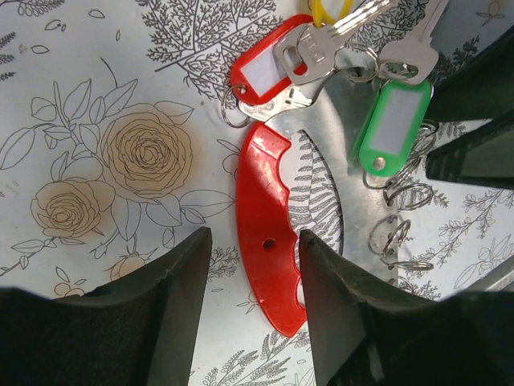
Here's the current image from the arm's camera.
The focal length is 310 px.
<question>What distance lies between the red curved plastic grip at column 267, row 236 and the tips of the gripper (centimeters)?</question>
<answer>1.0 cm</answer>
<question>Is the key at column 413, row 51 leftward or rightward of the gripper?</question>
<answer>Right</answer>
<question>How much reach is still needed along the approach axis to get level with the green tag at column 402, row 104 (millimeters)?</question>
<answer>42 mm</answer>
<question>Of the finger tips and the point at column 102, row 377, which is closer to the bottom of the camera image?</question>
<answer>The point at column 102, row 377</answer>
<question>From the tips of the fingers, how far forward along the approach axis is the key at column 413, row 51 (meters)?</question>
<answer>0.065 m</answer>
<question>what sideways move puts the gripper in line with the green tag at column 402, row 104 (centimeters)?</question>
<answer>7.0 cm to the right</answer>
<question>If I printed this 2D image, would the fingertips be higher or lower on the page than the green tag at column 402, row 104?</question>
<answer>Lower</answer>
